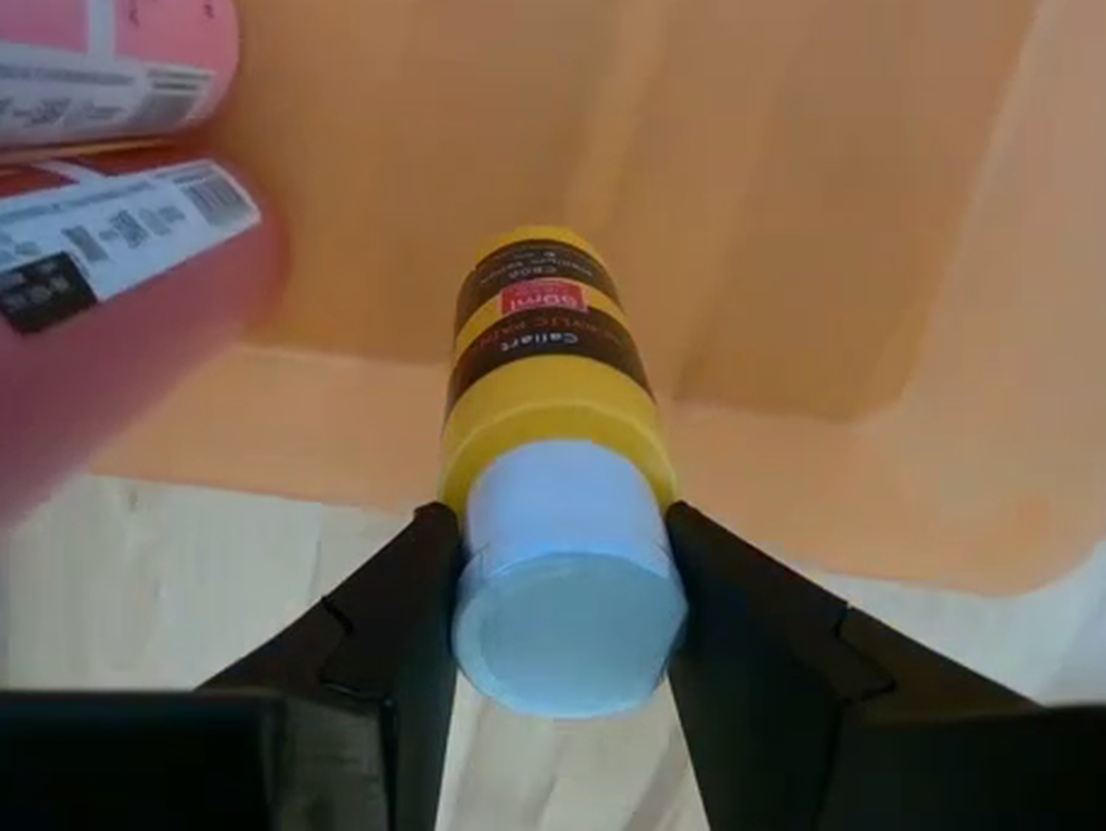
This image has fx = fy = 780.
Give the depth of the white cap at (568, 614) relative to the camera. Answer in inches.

Looks like 3.4 in.

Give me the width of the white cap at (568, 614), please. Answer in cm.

Around 2.4 cm, I'd say.

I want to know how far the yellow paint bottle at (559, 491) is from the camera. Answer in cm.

9.3 cm, roughly.

